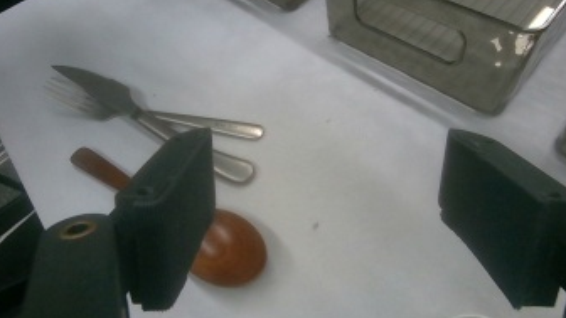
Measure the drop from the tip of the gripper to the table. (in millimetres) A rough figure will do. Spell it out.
One hundred twenty-two millimetres.
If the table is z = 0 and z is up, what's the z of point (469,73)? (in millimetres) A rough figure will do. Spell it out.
Thirty-three millimetres.
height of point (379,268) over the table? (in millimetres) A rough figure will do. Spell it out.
Zero millimetres.
